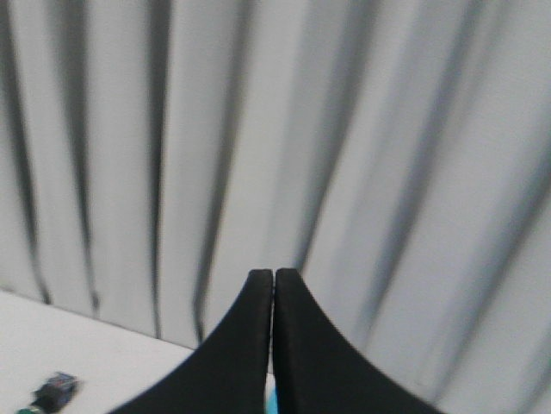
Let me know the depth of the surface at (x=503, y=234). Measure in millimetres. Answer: Around 505 mm.
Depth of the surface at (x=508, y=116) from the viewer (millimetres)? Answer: Around 425 mm.
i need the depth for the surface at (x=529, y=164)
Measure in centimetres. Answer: Around 44.8 cm.
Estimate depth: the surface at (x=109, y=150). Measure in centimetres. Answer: Around 56.0 cm.
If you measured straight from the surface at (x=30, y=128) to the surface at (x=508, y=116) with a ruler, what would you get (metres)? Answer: Around 0.571 m.
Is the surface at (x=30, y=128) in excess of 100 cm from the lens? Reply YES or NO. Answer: NO.
